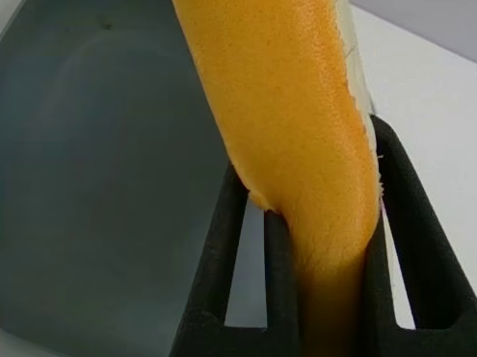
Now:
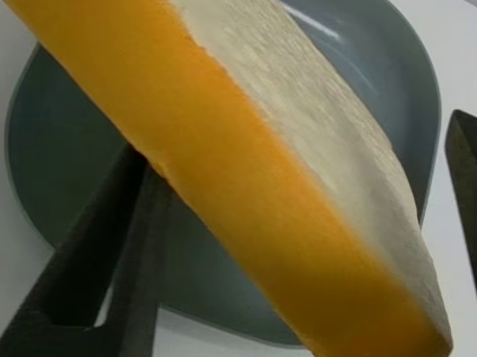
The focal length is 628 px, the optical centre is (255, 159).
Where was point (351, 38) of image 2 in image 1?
hidden
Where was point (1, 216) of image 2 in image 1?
out of view
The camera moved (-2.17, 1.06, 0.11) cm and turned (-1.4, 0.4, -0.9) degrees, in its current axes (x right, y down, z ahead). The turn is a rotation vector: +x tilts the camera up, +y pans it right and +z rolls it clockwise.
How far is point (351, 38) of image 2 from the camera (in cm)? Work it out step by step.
Match in image 1: hidden, so can't triangulate
Depth by eye ≈ 24.2 cm
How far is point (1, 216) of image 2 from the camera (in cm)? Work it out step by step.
Match in image 1: out of view, so can't triangulate
Depth by eye ≈ 18.6 cm
